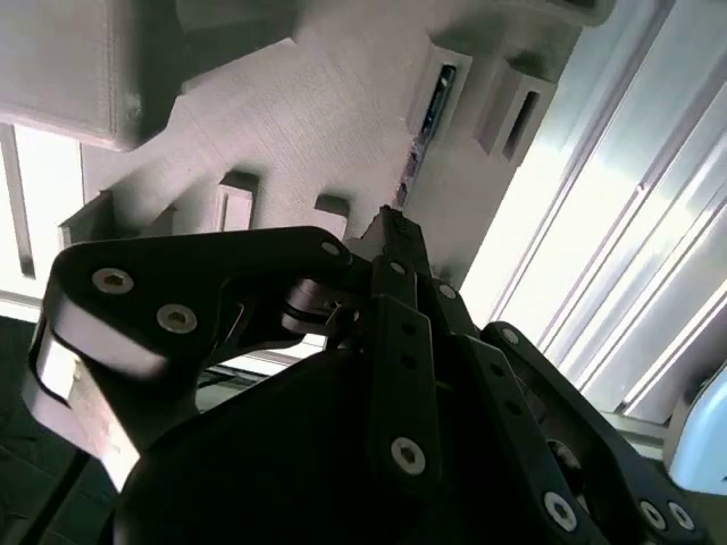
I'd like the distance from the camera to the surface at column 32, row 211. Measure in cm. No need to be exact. approx. 25 cm
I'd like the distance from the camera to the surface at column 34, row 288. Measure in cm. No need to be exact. approx. 28 cm
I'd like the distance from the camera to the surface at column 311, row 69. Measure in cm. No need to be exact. approx. 20 cm
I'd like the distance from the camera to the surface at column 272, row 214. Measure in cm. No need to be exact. approx. 23 cm
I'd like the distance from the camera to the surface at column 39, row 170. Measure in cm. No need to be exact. approx. 23 cm
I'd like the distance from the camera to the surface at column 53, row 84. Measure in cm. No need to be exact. approx. 7 cm
